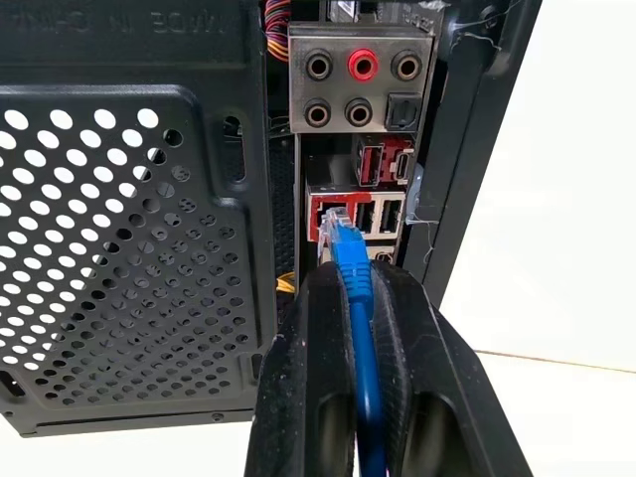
What distance is the spot at 462,144 from the camera at? I need it in m. around 0.131 metres
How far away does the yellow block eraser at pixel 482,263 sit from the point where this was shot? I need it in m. not found
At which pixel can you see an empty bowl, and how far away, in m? can't see any empty bowl
Is there a red-framed port in this image? True or false? true
How far is the spot at 343,349 from where the picture was taken? I need it in m. around 0.063 metres
